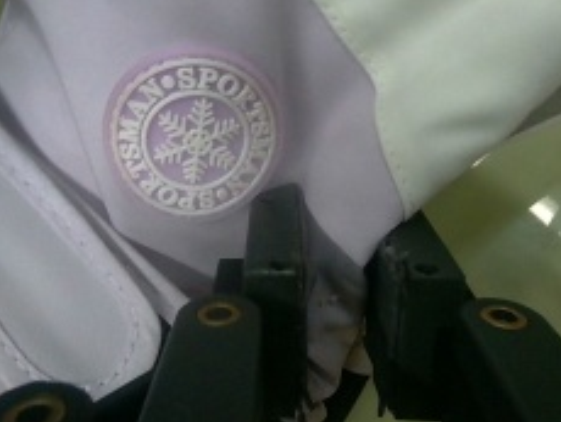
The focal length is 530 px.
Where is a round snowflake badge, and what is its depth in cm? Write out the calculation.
Pixel: (193, 135)
Edges: (108, 135), (276, 135)
Size in pixels = 276 - 108 = 168 px
Actual size ≈ 2.5 cm
Distance = focal length · actual size / size in pixels = 530 · 2.5 / 168 = 7.9 cm
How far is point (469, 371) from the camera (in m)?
0.067
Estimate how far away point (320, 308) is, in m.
0.088
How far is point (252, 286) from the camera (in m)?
0.071
